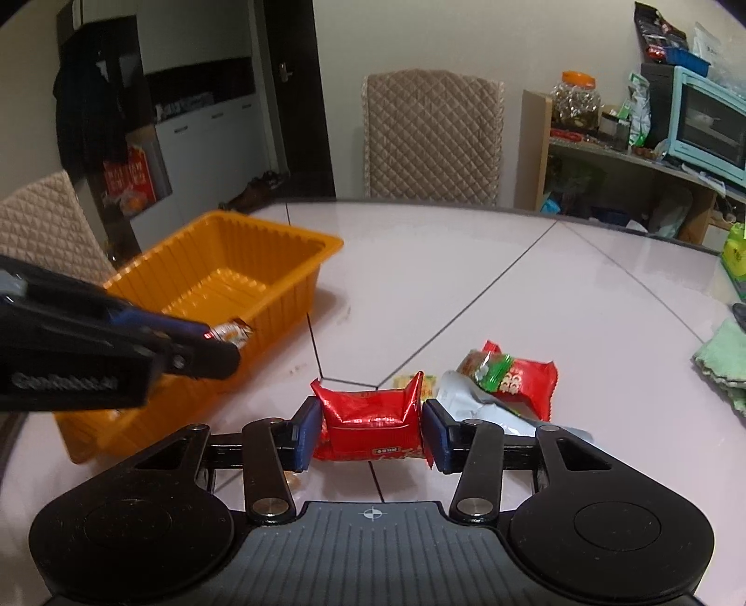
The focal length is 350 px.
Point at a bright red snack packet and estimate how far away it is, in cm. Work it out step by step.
Location: (369, 422)
Opposite edges: (368, 390), (371, 461)
Size in pixels = √((371 - 368)² + (461 - 390)²) = 71 px
Real size ≈ 3.0 cm
Distance from the camera = focal length × real size / size in pixels = 350 × 3.0 / 71 = 14.8 cm
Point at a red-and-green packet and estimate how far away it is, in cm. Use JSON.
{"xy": [513, 380], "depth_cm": 22.2}
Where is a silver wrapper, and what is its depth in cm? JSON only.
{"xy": [471, 401], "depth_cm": 22.4}
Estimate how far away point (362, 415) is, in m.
0.138
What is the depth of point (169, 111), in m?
1.761
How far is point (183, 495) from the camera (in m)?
0.055
